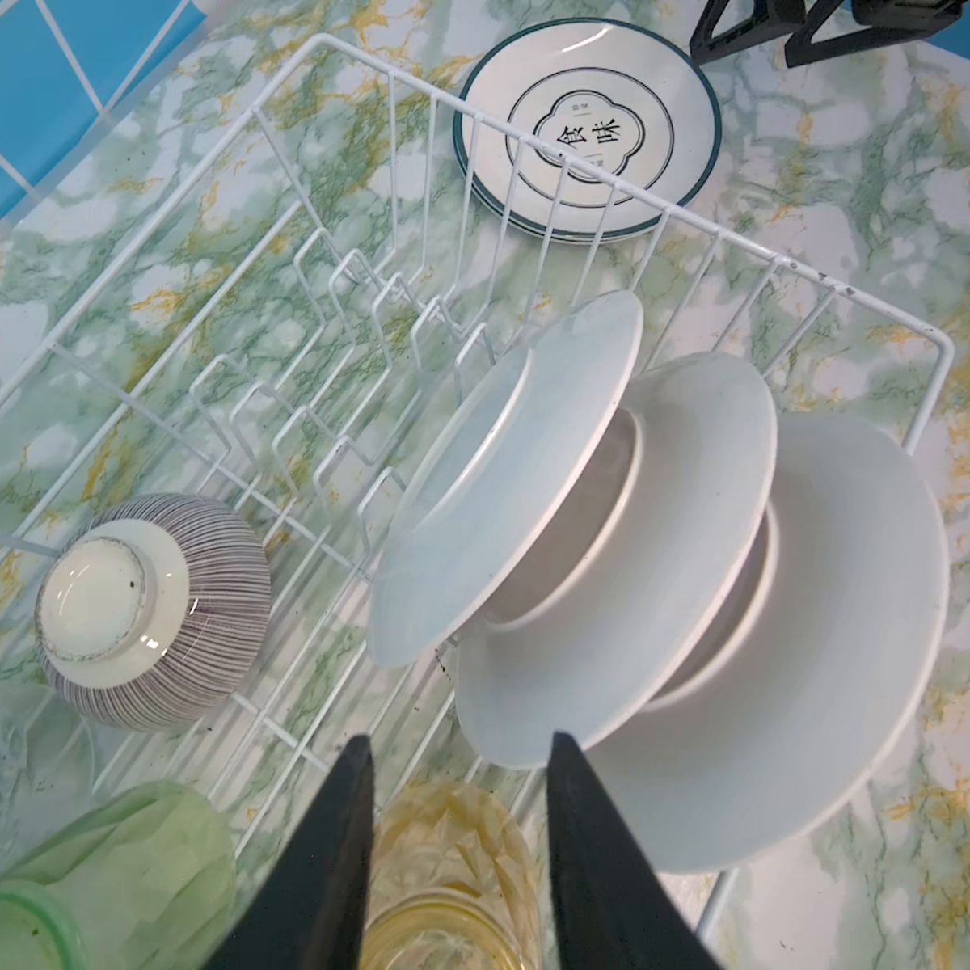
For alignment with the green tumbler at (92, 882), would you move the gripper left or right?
Left.
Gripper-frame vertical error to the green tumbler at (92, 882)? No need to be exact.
Down: 13 centimeters.
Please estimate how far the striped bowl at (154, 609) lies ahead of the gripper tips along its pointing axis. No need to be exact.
12 centimeters.
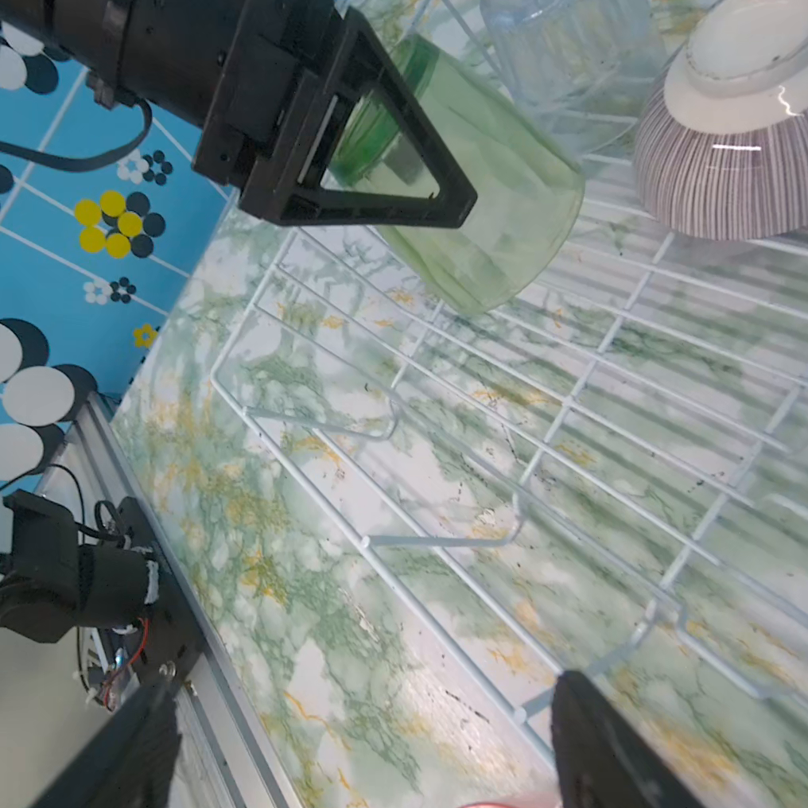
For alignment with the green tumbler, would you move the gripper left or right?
Right.
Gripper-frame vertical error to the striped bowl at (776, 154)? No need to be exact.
Up: 7 centimeters.
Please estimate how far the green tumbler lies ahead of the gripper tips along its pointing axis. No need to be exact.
17 centimeters.
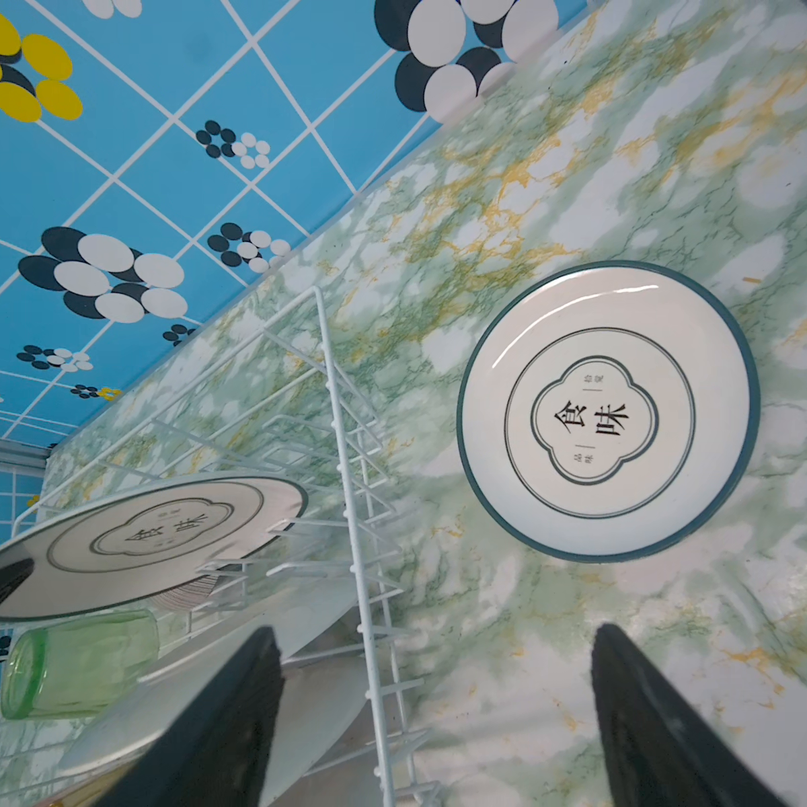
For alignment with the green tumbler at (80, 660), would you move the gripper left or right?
Left.
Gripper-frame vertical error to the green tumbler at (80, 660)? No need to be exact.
Down: 28 centimeters.
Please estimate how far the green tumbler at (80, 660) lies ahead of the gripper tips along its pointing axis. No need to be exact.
19 centimeters.
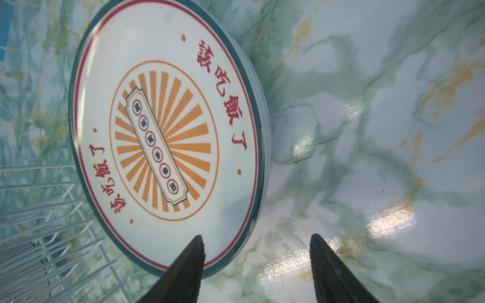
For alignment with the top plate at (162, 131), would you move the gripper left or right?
Left.
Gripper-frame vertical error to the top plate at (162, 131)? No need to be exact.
Up: 4 centimeters.
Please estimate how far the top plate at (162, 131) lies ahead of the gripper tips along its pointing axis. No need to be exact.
6 centimeters.
